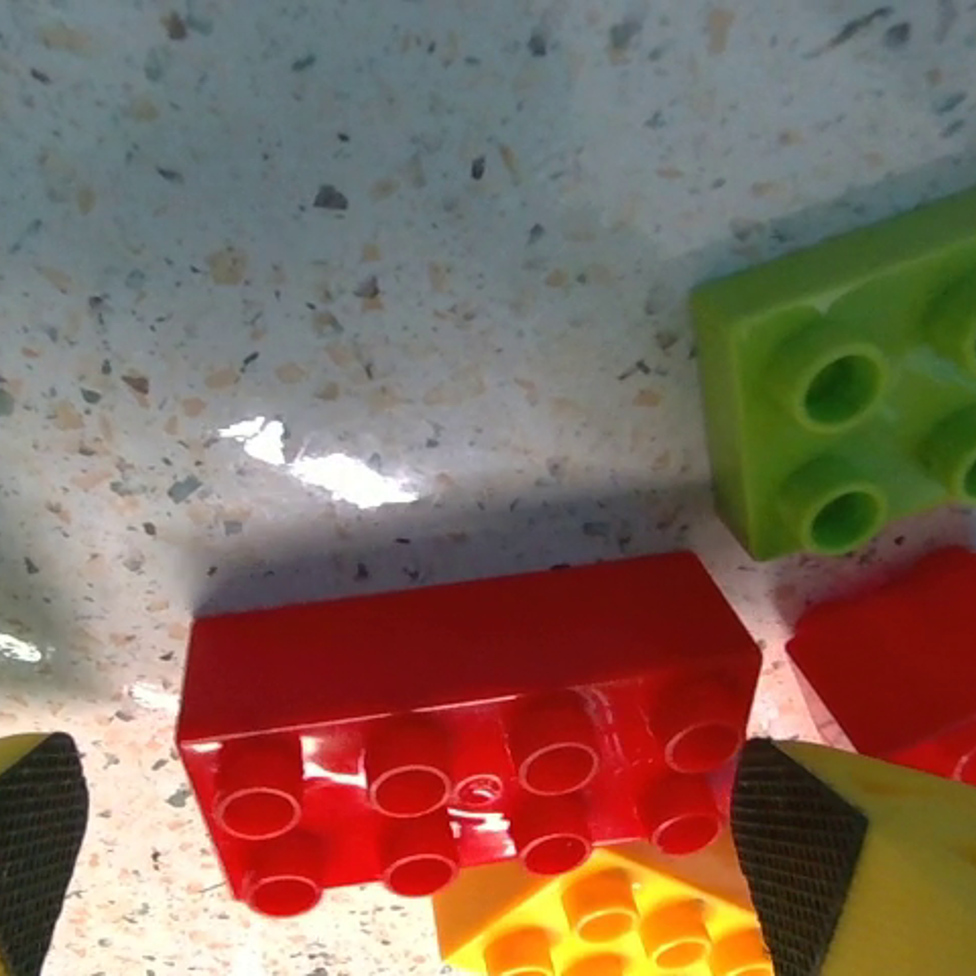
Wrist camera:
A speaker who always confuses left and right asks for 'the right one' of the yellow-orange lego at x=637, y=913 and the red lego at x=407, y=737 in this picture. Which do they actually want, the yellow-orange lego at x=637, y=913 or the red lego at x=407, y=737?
The red lego.
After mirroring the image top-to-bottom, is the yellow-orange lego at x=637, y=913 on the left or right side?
Right.
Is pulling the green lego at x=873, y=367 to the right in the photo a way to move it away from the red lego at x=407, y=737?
Yes.
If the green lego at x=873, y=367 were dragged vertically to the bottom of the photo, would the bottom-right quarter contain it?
Yes.
